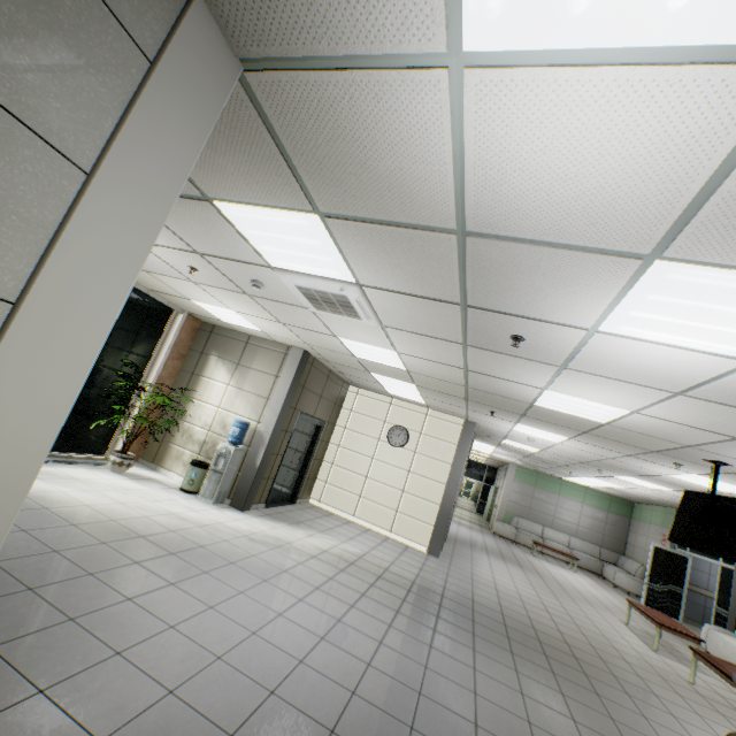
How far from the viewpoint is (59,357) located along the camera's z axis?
4.17 feet

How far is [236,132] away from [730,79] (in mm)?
2116

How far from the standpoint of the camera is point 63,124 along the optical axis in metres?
1.14

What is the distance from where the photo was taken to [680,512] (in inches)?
227

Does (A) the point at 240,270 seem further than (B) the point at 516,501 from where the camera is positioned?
No

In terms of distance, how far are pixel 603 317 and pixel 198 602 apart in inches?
169

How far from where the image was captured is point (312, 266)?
345 cm

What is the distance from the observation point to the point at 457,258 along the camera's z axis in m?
2.52

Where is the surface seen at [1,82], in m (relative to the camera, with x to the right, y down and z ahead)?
(-0.99, -0.78, 1.00)

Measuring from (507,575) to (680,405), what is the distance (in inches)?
291

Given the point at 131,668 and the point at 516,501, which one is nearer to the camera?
the point at 131,668

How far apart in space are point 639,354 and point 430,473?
267 inches

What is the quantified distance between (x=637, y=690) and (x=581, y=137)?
6991 mm

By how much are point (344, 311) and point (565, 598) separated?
9.33 m

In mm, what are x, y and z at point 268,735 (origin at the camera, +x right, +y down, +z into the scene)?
(-630, 2328, 2332)

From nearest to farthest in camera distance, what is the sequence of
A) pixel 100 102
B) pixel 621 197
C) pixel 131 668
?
pixel 100 102 → pixel 621 197 → pixel 131 668

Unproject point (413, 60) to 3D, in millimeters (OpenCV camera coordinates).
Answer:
(171, -1157, 1384)

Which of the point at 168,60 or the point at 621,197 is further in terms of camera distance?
the point at 621,197

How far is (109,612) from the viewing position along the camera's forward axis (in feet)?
9.65

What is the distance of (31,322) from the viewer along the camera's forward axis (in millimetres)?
1172

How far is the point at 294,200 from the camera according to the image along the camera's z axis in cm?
251

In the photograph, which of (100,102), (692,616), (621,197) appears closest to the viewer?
(100,102)

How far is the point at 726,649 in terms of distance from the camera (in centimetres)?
754
